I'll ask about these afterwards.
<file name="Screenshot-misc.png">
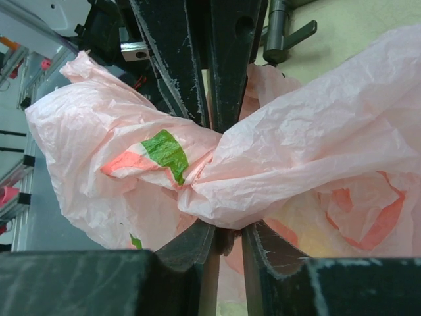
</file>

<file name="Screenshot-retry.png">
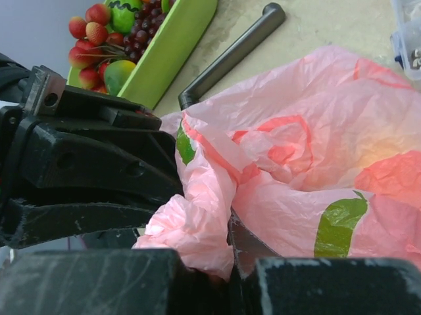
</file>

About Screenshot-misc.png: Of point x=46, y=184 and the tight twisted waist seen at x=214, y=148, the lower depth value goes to the tight twisted waist seen at x=214, y=148.
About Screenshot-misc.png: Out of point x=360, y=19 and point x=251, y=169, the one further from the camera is point x=360, y=19.
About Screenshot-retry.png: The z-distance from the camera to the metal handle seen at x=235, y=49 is 38.9 centimeters.
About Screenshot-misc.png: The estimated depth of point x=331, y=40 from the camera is 32.1 centimeters.
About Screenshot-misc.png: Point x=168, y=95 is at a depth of 17.0 centimeters.
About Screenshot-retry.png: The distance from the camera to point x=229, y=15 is 45.2 centimeters.
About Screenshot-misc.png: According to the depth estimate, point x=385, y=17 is 28.5 centimeters from the camera.
